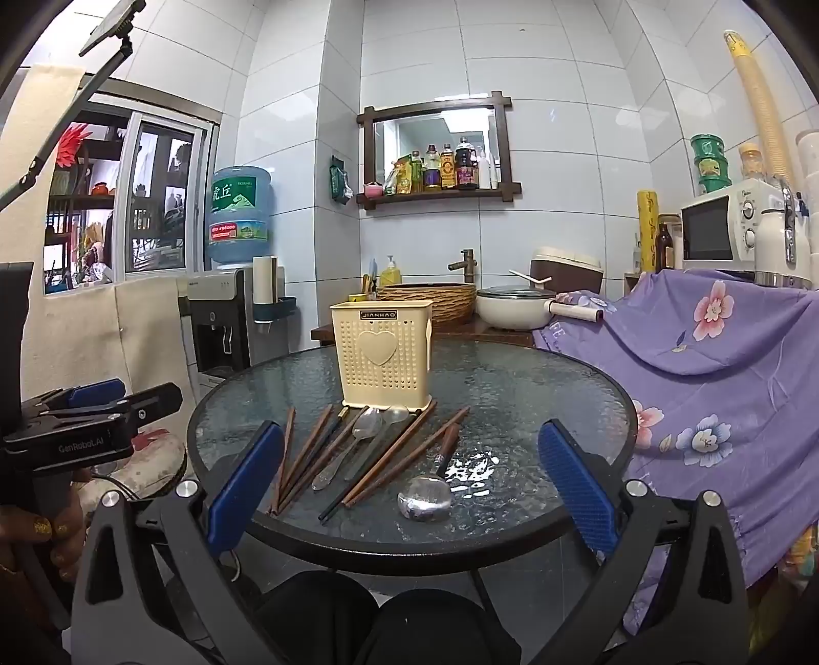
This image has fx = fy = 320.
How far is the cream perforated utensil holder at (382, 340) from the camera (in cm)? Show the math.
Real size ≈ 13.5 cm
Opposite edges: (338, 355), (429, 355)
Apparent size = 429 - 338 = 91 px
Distance from the camera = focal length × real size / apparent size = 320 × 13.5 / 91 = 47.5 cm
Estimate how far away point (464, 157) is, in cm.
121.5
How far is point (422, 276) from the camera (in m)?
1.483
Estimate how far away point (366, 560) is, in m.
0.191
